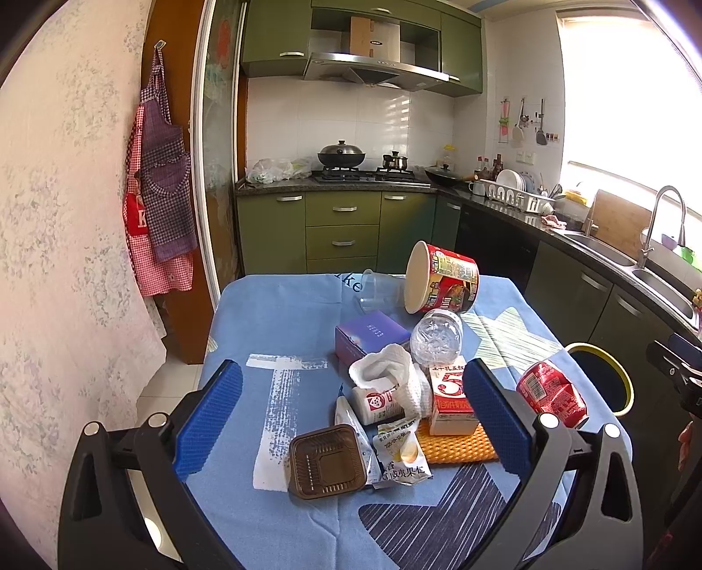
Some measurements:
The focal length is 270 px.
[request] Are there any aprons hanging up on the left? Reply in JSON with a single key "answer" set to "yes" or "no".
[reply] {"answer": "yes"}
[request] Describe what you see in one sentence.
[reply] Two robot grippers reach over a table with a blue cloth, on which empty packaging, a crushed red can and other items are piled, in a kitchen with green cabinets.
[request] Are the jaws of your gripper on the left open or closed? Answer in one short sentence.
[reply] The jaws are open.
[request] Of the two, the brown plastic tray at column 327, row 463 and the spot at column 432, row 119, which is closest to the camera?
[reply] The brown plastic tray at column 327, row 463
